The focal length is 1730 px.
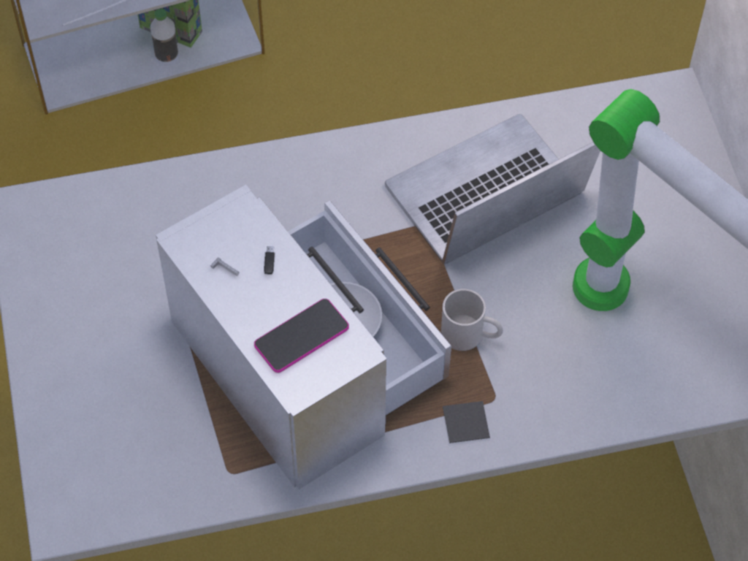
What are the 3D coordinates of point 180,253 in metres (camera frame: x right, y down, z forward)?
(-0.318, -0.044, 2.835)

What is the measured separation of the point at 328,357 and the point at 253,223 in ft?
0.936

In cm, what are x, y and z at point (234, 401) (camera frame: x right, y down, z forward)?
(-23.9, 20.7, 296.6)

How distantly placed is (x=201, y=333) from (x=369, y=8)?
198.0 cm

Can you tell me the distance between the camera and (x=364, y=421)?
2.863 metres

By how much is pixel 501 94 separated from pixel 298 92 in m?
0.534

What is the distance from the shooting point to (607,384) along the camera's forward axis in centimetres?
301.6

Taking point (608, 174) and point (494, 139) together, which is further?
point (494, 139)

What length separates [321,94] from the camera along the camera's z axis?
4.540 metres

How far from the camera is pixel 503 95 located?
4542mm

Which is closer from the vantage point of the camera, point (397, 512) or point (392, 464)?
point (392, 464)

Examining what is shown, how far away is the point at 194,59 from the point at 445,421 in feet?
6.256

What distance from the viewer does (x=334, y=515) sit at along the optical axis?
3.909m

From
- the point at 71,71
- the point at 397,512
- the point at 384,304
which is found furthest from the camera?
the point at 71,71

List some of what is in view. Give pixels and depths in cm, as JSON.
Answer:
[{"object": "tile", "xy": [466, 421], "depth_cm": 297.2}, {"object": "mug", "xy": [466, 320], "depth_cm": 307.8}]

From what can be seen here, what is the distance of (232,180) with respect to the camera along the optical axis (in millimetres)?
3241

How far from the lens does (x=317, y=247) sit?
314.1cm

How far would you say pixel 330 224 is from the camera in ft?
10.067
